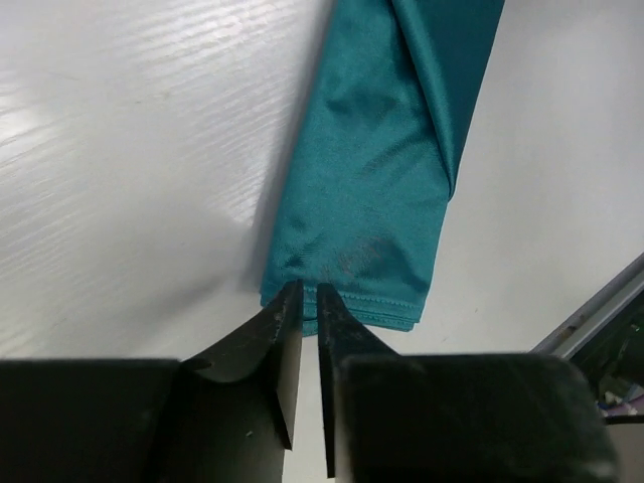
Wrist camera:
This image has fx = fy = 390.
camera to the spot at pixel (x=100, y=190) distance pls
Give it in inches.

5.6

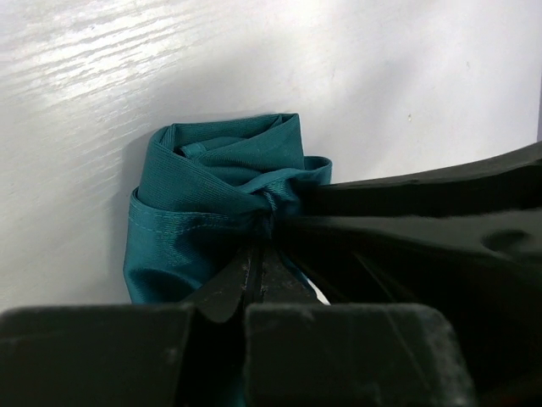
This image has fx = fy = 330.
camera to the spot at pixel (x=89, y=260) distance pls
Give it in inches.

4.5

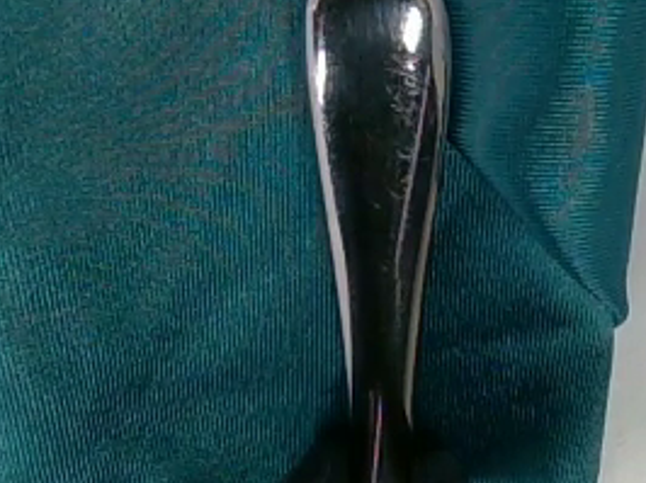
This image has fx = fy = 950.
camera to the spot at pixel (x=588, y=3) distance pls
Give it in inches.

4.6

